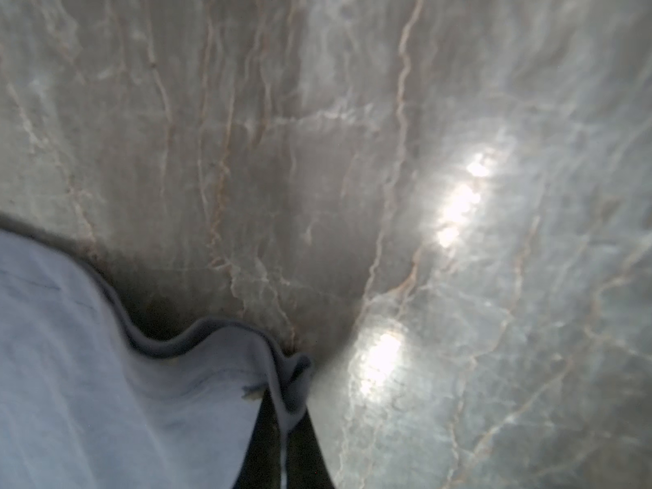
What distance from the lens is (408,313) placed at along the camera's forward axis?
0.080 m

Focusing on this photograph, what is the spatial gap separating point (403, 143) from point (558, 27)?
3.0cm

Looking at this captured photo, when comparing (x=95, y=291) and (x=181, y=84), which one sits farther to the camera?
(x=95, y=291)

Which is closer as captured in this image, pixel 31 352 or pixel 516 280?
pixel 516 280

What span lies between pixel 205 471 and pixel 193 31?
15.2 cm

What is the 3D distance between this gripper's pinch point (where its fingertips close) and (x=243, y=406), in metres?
0.016

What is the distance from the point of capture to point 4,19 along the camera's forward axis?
0.058 meters

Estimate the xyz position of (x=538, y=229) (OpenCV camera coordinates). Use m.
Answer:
(0.047, -0.003, 0.069)

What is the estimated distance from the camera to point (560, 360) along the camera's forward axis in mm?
81

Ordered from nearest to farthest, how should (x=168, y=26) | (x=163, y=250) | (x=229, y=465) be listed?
1. (x=168, y=26)
2. (x=163, y=250)
3. (x=229, y=465)

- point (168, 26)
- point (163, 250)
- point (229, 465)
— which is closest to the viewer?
point (168, 26)

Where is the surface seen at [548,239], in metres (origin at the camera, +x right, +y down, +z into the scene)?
(0.049, -0.001, 0.070)

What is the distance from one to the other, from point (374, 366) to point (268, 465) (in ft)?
0.133

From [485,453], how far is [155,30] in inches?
5.79

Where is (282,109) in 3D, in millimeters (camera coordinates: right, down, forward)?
(-10, -29, 63)

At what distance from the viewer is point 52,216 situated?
0.254ft

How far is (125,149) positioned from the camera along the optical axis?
6.8 cm

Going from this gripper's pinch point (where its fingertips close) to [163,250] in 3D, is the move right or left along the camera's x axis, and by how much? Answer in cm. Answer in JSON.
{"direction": "left", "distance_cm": 3.6}

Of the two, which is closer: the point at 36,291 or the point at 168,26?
the point at 168,26

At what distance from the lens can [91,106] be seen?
6.5cm

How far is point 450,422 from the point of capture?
9.3 centimetres

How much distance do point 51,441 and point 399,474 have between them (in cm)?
16.8

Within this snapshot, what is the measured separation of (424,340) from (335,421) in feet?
0.146

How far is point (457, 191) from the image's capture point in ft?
0.220

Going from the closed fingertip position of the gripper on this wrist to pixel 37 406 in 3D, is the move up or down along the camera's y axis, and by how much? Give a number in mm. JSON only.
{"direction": "down", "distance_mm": 22}

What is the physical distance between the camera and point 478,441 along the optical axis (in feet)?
0.312

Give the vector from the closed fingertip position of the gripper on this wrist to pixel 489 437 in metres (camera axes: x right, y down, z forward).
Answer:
(0.065, 0.006, 0.001)
